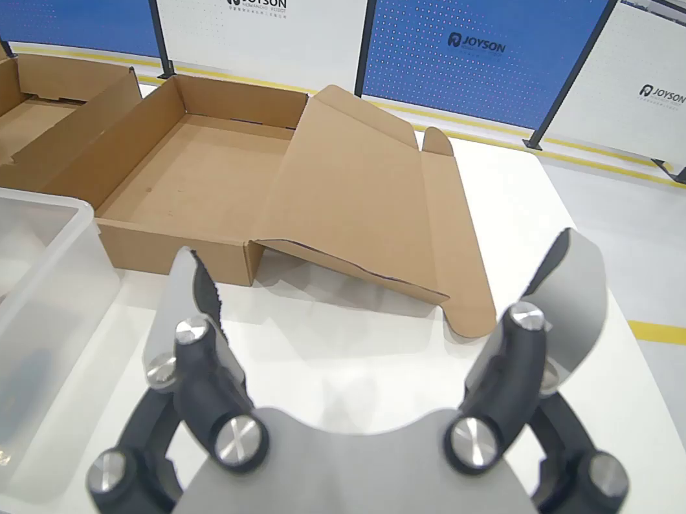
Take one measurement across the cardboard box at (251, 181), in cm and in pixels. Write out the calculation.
Actual size ≈ 48.0 cm
Edge pixels: (86, 148), (471, 225)
Size in pixels = √((471 - 86)² + (225 - 148)²) = 393 px
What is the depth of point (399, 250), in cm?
34.5
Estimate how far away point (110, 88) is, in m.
0.421
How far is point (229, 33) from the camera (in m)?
2.153
